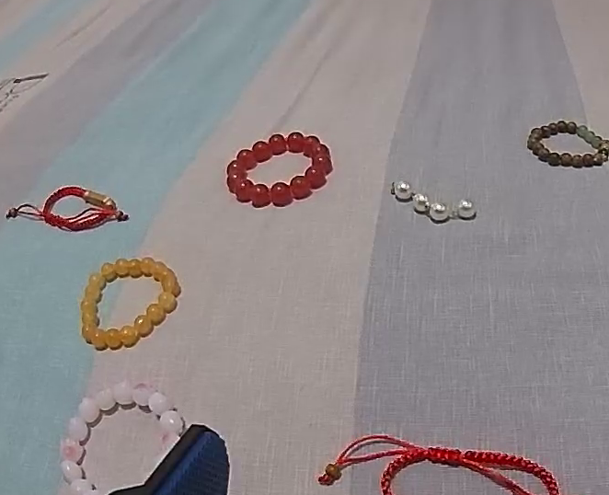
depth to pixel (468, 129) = 40.8 cm
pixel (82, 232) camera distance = 39.2 cm
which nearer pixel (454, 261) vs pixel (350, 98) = Pixel (454, 261)
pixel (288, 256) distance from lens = 33.7 cm
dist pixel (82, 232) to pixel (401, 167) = 23.3 cm
